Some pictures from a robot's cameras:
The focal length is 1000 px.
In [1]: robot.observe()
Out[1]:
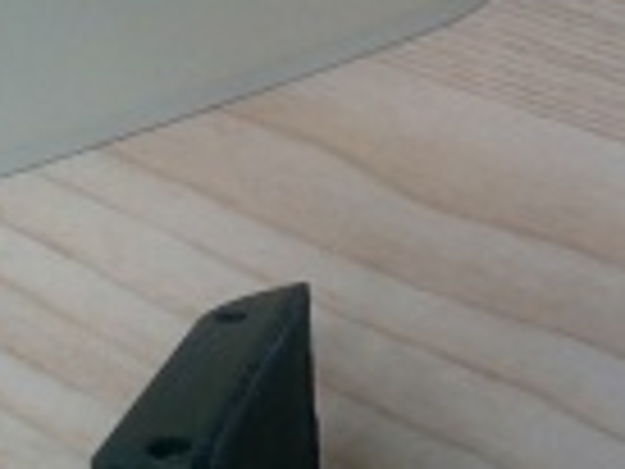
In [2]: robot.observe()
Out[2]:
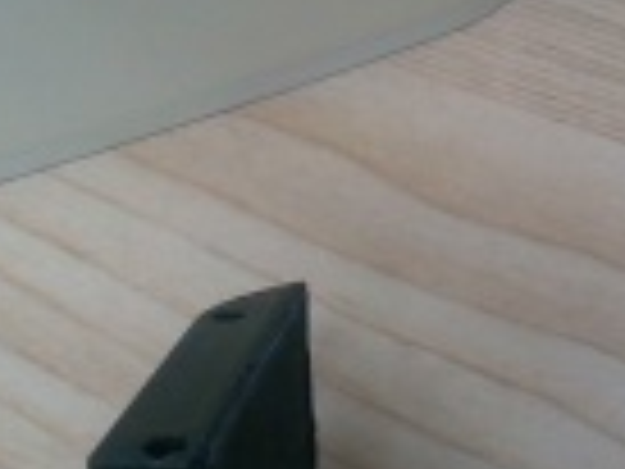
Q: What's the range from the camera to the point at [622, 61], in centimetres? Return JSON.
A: {"result_cm": 13.8}
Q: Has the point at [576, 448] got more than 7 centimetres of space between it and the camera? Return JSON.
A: {"result": true}
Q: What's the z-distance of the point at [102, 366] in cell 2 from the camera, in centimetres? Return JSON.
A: {"result_cm": 12.2}
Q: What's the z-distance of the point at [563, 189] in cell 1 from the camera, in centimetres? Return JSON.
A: {"result_cm": 12.7}
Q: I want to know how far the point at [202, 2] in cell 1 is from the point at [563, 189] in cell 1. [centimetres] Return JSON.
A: {"result_cm": 5.1}
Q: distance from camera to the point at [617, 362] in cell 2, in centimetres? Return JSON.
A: {"result_cm": 11.2}
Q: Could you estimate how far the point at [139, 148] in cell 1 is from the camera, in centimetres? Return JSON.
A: {"result_cm": 14.2}
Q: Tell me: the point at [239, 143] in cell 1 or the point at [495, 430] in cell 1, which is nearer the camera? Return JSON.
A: {"result": "point at [495, 430] in cell 1"}
